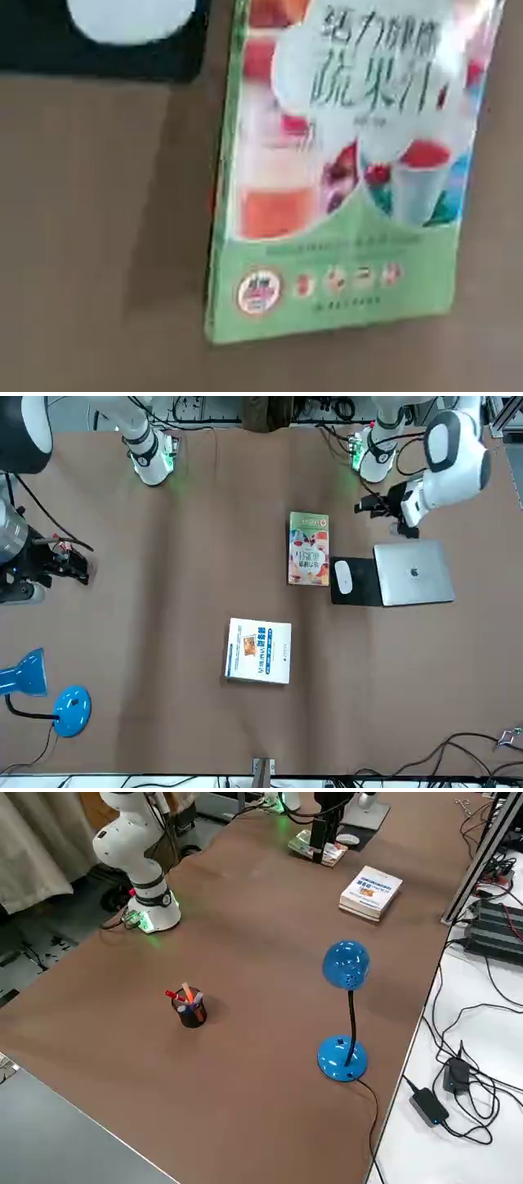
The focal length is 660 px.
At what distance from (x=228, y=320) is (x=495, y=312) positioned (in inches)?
11.27

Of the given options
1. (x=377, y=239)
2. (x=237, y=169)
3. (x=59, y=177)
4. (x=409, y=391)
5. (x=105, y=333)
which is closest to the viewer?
(x=59, y=177)

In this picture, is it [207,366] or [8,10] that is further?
[207,366]

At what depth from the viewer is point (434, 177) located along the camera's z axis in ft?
1.333

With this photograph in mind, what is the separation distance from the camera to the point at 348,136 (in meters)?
0.366

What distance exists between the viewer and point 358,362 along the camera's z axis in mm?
475

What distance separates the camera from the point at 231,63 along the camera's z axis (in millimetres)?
326

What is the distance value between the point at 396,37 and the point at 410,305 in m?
0.173

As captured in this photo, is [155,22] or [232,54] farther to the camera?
[232,54]

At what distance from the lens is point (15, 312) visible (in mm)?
331

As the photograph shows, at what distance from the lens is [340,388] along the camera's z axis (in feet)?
1.562

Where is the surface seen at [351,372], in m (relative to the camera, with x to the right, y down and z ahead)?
(0.068, 0.131, 0.476)

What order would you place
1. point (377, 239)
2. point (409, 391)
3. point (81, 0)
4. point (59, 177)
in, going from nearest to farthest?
point (81, 0) → point (59, 177) → point (377, 239) → point (409, 391)

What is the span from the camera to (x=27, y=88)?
0.295 meters

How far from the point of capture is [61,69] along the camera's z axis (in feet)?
0.973

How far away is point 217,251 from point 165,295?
1.82 inches

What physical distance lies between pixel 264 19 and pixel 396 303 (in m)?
0.200

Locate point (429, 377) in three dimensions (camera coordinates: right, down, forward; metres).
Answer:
(0.140, 0.152, 0.527)

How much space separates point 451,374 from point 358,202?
0.244 m

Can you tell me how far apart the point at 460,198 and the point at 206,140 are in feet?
0.583

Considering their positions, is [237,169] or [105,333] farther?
[105,333]

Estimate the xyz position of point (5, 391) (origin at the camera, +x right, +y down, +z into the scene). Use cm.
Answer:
(-12.9, 10.0, 34.5)

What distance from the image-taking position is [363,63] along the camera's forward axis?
357 millimetres
